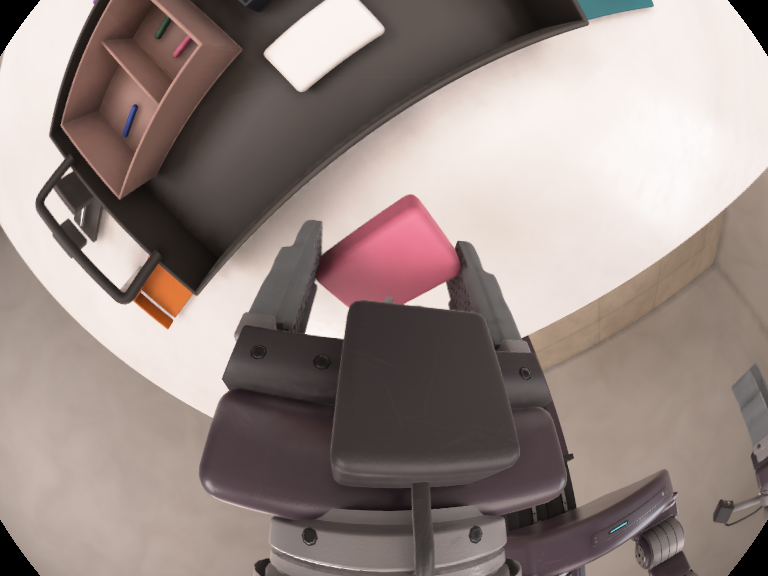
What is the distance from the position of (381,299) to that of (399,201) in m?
0.05

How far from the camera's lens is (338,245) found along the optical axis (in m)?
0.14

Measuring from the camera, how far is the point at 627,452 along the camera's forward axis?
3.381ft

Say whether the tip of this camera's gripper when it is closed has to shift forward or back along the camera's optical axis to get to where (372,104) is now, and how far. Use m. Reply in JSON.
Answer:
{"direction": "forward", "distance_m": 0.019}

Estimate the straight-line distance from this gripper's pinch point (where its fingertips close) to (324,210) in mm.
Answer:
115

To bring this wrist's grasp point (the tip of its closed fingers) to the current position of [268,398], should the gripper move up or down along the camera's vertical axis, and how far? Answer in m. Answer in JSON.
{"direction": "down", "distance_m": 0.049}

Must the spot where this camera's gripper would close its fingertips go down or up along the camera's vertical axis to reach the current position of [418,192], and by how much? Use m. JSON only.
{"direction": "up", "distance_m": 0.063}

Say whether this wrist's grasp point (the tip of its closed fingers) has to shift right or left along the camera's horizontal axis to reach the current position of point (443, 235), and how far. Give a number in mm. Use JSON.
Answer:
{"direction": "right", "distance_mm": 29}

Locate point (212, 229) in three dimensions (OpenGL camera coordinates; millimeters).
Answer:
(-184, 63, -246)

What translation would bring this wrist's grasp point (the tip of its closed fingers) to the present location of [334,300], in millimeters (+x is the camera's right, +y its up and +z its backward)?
(-61, -37, -163)

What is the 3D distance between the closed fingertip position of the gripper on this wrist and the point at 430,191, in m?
0.10

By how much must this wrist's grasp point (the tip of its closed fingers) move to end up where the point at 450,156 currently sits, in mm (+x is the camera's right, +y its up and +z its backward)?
(55, 90, -51)

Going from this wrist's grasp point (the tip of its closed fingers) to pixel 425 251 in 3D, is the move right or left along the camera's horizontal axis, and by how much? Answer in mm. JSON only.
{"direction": "right", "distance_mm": 18}

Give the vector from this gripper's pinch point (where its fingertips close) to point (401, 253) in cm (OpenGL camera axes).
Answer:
(0.6, -0.6, 2.7)

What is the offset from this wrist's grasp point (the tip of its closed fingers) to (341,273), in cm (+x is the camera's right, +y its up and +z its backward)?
(-2.4, -1.5, 1.9)

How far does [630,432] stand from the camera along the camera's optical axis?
1.10m

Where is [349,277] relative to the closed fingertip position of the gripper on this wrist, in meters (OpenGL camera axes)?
(-0.020, -0.017, 0.017)

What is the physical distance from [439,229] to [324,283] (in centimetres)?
6.7

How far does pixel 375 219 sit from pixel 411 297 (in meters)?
0.05

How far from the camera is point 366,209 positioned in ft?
0.80
